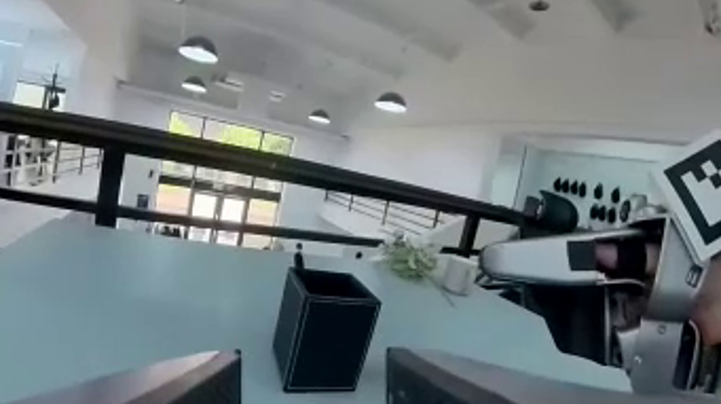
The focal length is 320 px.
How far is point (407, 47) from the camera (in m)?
5.558
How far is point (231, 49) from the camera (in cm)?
600.7
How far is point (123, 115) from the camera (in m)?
6.034
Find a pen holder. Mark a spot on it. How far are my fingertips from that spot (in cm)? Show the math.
Where the fingertips would meet: at (344, 343), depth: about 11.0 cm
Pen holder: at (326, 331), depth: about 32.6 cm
Ahead = object depth - fingertip depth = 32.6 - 11.0 = 21.6 cm
Right of the fingertips: about -0.4 cm
Down from the fingertips: about 9.1 cm
Straight-line distance = sqrt(ahead^2 + right^2 + down^2) = sqrt(21.6^2 + (-0.4)^2 + 9.1^2) = 23.4 cm
